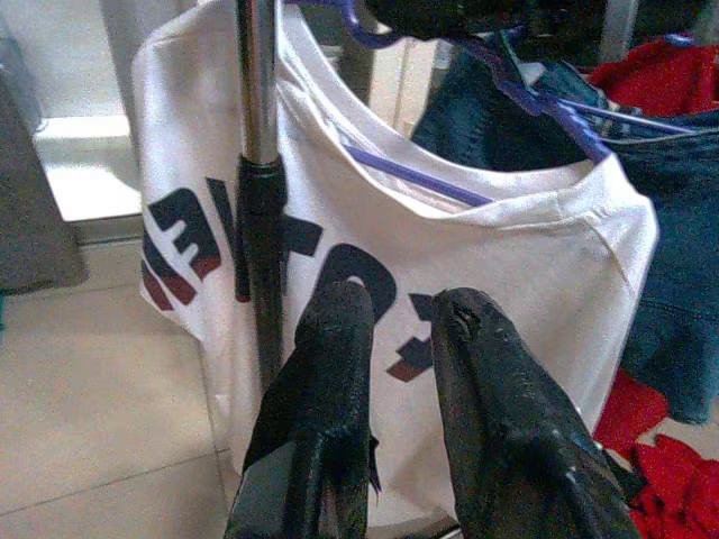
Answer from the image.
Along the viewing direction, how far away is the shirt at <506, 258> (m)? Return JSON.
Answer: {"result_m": 0.304}
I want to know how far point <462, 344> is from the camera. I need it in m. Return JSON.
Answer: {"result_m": 0.076}
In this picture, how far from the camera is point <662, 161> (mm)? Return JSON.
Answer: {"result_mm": 408}
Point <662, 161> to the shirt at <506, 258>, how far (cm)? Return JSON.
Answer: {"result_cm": 21.9}
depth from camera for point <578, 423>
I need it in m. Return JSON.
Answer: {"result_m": 0.062}
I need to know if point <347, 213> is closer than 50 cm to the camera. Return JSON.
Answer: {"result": true}
